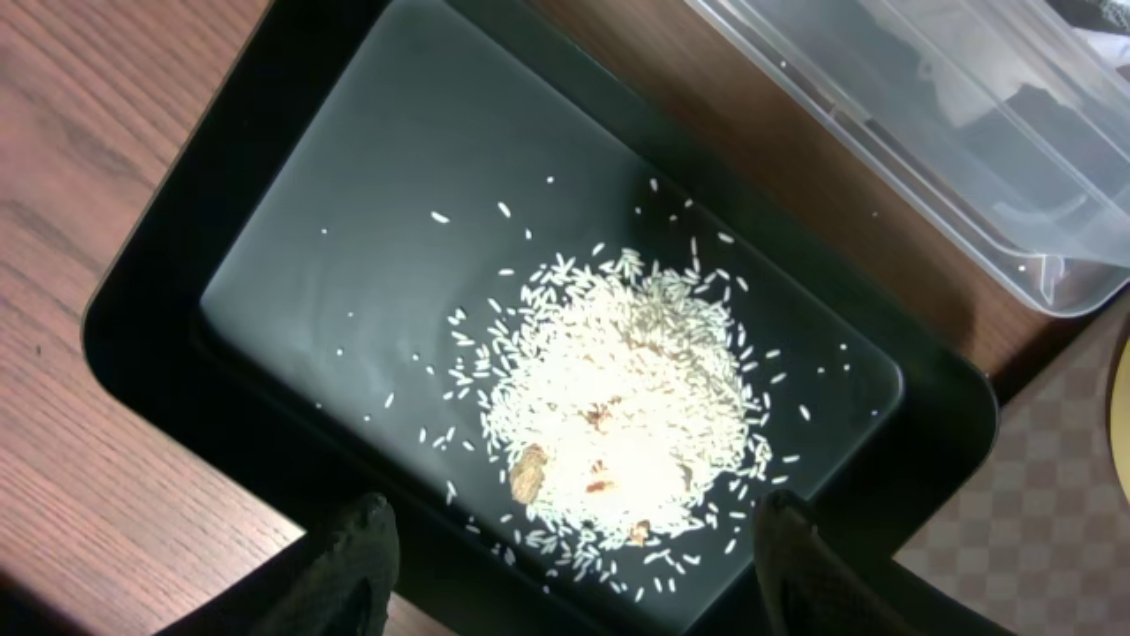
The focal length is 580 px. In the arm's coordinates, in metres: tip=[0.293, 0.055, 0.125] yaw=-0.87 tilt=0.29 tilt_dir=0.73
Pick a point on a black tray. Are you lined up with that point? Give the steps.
Black tray: at (292, 264)
Where the gripper would land: (570, 351)
Error right in the image ≈ -0.109 m
Error up in the image ≈ 0.033 m
Image right, in the arm's axes = (cos(yaw), sin(yaw)) = (cos(-0.87), sin(-0.87)) = (0.645, -0.764)
Image up, in the arm's axes = (-sin(yaw), cos(yaw)) = (0.764, 0.645)
Move = error right * image right + error up * image up = -0.109 * (0.645, -0.764) + 0.033 * (0.764, 0.645) = (-0.045, 0.105) m
Goal = tip + move = (0.293, 0.055) + (-0.045, 0.105) = (0.248, 0.160) m
Length of the move = sqrt((-0.045)^2 + 0.105^2) = 0.114 m
Lined up (within 0.02 m)? 0.114 >= 0.02, so no
